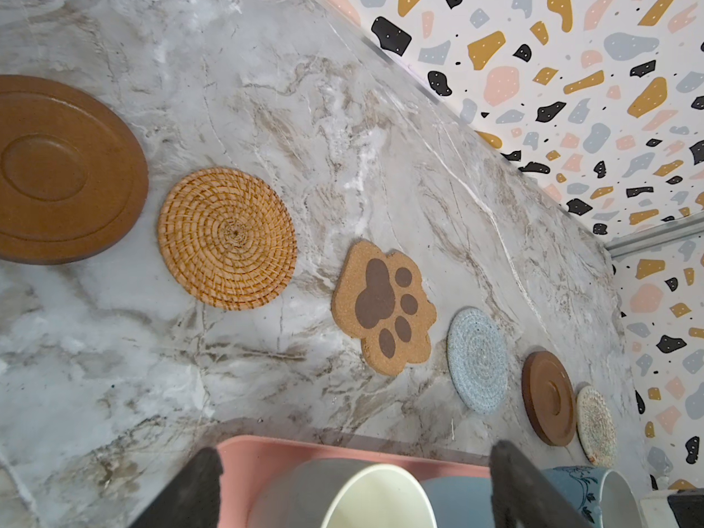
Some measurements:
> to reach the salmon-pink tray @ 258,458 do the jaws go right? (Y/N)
N
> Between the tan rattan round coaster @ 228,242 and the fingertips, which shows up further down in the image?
the fingertips
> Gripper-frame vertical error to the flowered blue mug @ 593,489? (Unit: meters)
0.219 meters down
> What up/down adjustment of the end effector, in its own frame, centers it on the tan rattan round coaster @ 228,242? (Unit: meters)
0.032 meters down
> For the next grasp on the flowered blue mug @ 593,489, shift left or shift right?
right
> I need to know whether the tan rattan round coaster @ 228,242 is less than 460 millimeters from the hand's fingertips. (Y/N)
Y
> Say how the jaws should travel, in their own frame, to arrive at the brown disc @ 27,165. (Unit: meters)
0.188 meters left; 0.033 meters up; 0.160 meters forward
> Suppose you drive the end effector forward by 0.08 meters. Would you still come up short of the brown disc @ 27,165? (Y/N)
Y
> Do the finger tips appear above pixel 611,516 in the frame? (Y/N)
Y
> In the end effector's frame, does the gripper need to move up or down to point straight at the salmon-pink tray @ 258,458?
down
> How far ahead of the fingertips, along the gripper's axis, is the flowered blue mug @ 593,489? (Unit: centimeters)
13.7 centimeters
